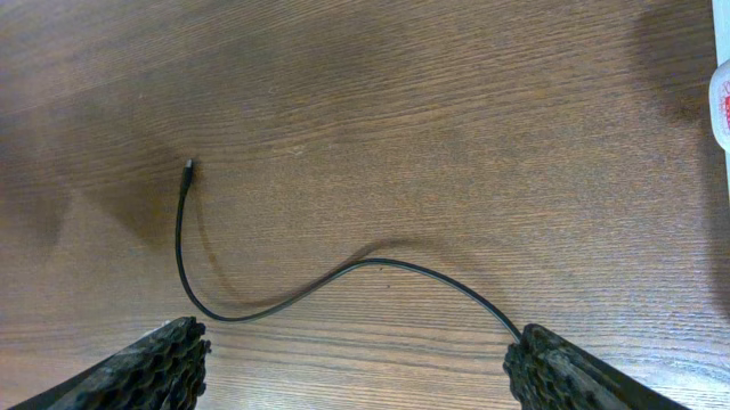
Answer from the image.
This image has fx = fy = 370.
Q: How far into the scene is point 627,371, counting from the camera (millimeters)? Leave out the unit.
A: 217
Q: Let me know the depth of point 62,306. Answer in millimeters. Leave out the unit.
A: 397
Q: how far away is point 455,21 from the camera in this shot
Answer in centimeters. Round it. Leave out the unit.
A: 25
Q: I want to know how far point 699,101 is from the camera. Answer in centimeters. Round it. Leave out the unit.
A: 21
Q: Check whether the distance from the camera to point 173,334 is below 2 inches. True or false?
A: False
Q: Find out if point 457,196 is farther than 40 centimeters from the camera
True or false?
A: False
